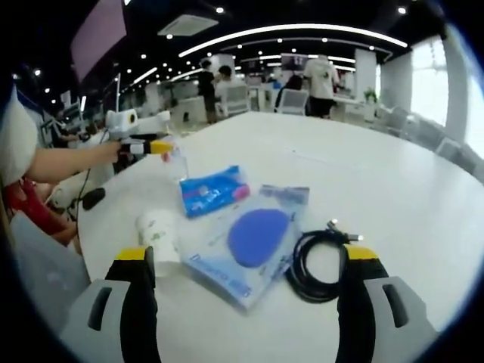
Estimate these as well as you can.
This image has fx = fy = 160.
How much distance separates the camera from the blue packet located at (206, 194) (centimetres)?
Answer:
About 30.0 cm from the camera.
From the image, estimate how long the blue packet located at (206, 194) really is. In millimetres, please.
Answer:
Maybe 127 mm.
